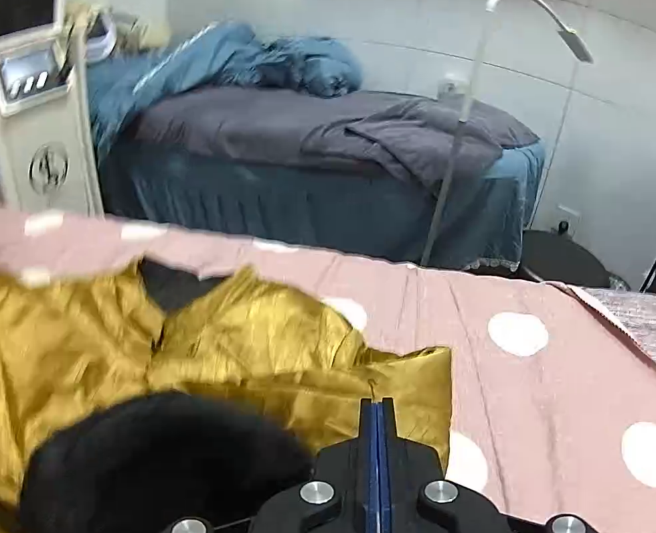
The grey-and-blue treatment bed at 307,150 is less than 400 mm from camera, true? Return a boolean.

False

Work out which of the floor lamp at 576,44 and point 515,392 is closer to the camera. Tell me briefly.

Point 515,392, by the look of it.

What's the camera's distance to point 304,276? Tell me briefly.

About 491 mm.

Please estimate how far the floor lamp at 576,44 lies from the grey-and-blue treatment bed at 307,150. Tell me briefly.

About 765 mm, straight-line.

